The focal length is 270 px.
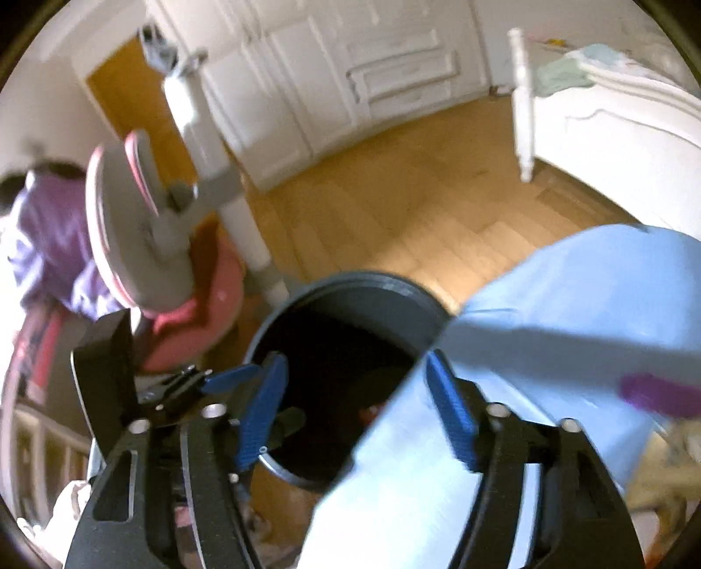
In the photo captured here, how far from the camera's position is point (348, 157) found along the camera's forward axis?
5.204 ft

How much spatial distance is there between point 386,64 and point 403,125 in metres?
0.494

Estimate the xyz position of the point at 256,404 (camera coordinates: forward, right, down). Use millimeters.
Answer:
(78, -31, 36)

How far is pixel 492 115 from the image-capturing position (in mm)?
1452

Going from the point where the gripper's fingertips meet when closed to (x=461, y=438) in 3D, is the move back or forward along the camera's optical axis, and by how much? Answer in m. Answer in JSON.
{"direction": "back", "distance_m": 0.057}

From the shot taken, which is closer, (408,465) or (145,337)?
(408,465)

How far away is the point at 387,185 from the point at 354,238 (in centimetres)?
38.0

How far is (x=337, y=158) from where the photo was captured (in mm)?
1637

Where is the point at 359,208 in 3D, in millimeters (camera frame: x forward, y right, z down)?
(1208, 38, -384)

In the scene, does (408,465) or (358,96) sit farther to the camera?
(358,96)

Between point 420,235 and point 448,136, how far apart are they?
91.6 centimetres

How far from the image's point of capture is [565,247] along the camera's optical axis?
0.521 ft

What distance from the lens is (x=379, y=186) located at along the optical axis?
1.267 m

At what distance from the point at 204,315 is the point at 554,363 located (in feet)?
1.931

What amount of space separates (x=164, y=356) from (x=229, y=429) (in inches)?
22.86

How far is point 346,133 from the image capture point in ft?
5.330

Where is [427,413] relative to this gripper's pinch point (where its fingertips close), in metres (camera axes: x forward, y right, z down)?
(0.003, 0.040, 0.030)

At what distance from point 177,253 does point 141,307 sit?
0.439ft

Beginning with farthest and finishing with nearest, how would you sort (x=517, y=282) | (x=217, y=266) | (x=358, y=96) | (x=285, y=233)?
(x=358, y=96)
(x=285, y=233)
(x=217, y=266)
(x=517, y=282)

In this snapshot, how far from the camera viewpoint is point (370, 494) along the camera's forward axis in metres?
0.114

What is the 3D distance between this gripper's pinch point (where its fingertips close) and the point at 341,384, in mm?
392

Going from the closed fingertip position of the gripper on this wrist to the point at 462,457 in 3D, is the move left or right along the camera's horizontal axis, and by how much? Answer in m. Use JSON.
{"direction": "right", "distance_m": 0.034}

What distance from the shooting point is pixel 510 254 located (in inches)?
31.58

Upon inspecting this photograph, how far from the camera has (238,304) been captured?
60.9 cm

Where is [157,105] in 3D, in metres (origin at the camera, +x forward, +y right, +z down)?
(1.548, -1.775, -1.705)

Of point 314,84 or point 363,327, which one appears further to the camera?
point 314,84

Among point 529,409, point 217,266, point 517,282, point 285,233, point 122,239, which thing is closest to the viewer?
point 529,409
